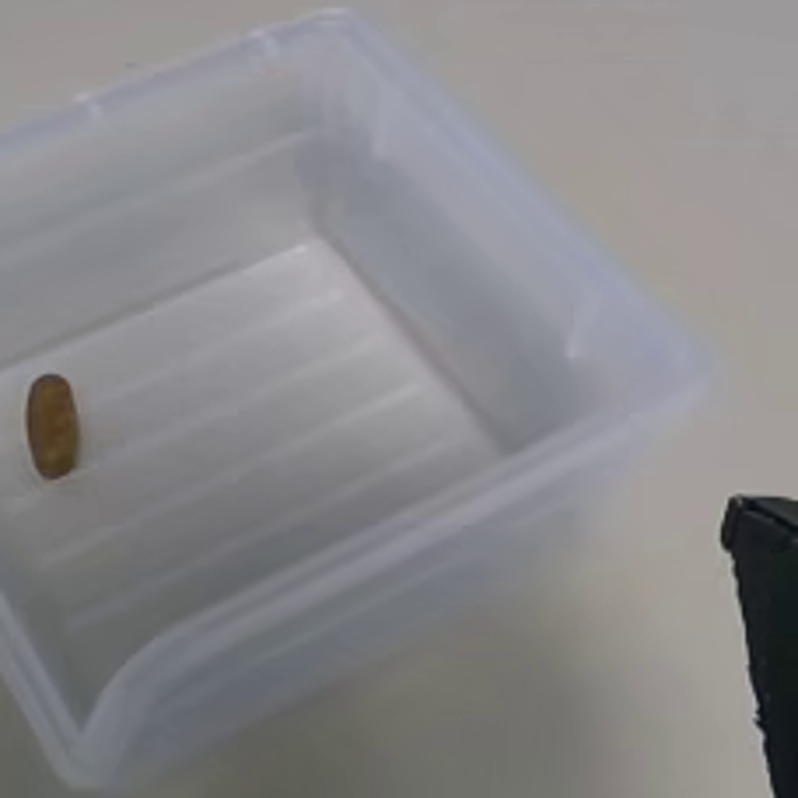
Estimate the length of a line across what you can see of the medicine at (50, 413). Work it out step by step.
True span ≈ 1.8 cm
Edge pixels: (46, 375), (58, 476)
Apparent span = sqrt((58 - 46)^2 + (476 - 375)^2) = 102 px
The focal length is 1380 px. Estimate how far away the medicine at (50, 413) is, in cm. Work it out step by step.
Depth = focal length * true span / apparent span = 1380 * 1.8 / 102 = 24.4 cm
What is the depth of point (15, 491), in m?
0.25
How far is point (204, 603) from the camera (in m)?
0.24
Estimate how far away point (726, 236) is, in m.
0.29
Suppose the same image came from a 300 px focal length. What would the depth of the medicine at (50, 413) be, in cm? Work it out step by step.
Depth = focal length * true span / apparent span = 300 * 1.8 / 102 = 5.3 cm
